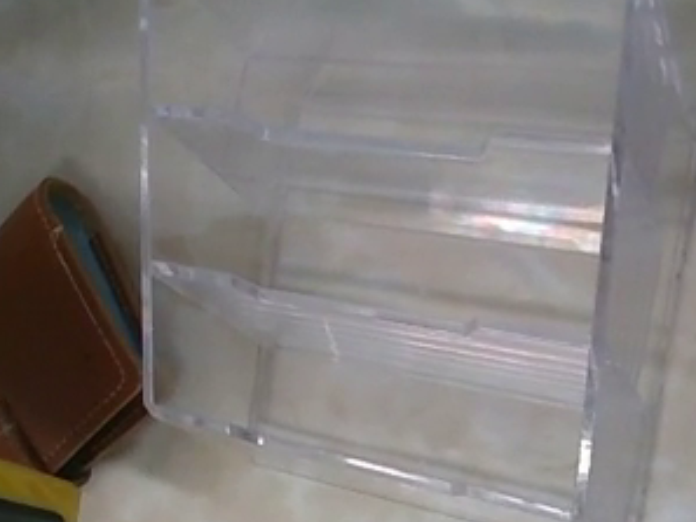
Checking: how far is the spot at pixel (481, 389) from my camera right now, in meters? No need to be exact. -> 0.22 m.
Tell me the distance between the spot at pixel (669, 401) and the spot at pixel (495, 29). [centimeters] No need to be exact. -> 10 cm.
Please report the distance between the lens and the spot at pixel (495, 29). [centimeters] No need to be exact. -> 22 cm.
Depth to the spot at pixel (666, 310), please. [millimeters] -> 198 mm.
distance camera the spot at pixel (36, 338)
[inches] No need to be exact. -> 10 in.
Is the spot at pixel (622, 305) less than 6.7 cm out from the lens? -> No.
